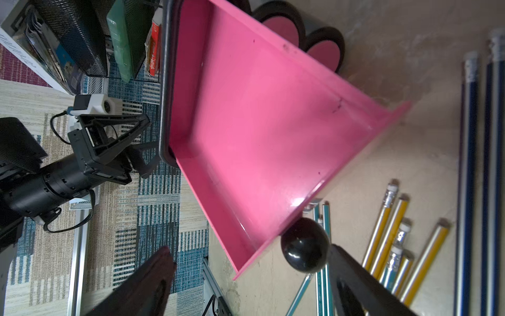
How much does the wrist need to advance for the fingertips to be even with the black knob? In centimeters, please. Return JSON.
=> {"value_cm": 1.0}
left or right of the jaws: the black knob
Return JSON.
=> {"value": "right"}
